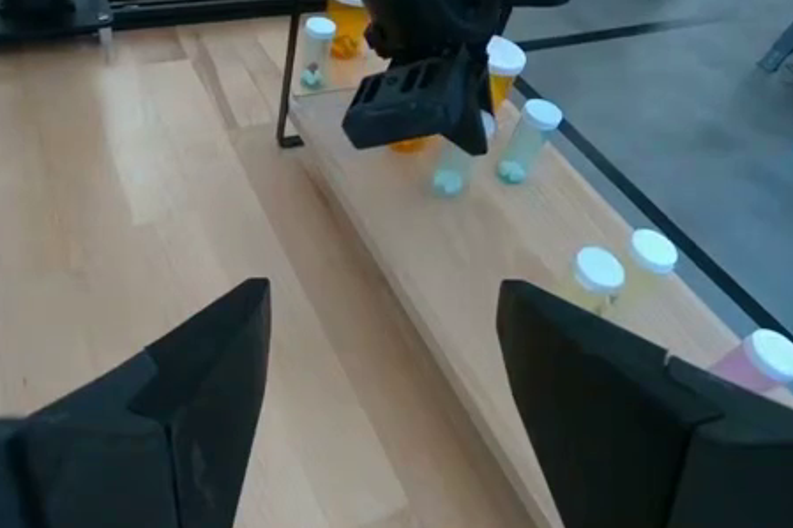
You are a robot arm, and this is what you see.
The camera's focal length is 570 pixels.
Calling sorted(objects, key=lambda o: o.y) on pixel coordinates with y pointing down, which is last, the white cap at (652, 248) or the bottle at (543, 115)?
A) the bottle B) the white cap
B)

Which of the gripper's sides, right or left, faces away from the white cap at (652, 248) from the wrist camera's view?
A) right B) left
B)

